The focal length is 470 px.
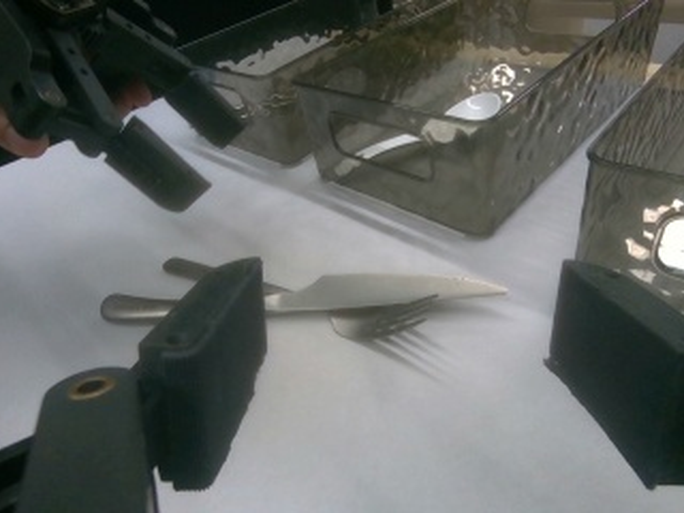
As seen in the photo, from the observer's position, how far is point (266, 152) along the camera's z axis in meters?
0.394

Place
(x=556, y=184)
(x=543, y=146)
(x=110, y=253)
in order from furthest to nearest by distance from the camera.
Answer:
(x=110, y=253), (x=556, y=184), (x=543, y=146)

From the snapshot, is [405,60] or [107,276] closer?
[107,276]

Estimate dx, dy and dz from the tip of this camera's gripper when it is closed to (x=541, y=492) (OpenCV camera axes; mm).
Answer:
(58, 80, 54)

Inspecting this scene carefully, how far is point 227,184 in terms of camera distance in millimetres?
381

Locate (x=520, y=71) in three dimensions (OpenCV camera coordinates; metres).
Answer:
(0.175, -0.181, 0.444)

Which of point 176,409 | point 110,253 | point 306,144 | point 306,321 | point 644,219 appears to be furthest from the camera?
point 306,144

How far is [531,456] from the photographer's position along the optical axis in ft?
0.579

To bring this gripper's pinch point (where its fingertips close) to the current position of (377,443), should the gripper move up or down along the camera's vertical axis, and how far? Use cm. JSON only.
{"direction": "down", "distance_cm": 7.1}

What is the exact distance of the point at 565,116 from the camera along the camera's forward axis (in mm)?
287

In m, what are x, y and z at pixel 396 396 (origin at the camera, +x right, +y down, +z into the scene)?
(0.025, 0.063, 0.207)

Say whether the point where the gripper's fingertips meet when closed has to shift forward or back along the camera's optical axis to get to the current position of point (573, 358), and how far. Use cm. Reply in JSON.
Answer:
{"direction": "back", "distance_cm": 2.2}

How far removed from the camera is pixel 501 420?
7.48 inches

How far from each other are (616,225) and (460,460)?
0.389 feet

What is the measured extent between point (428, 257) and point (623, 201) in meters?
0.112

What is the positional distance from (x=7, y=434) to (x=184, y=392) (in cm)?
23.0

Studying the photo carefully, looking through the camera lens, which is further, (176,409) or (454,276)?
(454,276)

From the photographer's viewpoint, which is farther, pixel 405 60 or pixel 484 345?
pixel 405 60

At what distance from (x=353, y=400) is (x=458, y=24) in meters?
0.370

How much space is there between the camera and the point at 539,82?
247 millimetres

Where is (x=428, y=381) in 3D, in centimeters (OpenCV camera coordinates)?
(4.0, 5.7, 21.1)

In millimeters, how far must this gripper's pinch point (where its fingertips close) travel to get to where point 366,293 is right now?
147

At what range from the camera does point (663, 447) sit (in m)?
0.068

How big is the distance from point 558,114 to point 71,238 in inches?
14.02

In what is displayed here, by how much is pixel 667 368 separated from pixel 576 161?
28.8 cm

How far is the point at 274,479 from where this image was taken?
0.190 metres

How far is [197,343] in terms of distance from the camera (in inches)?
2.64
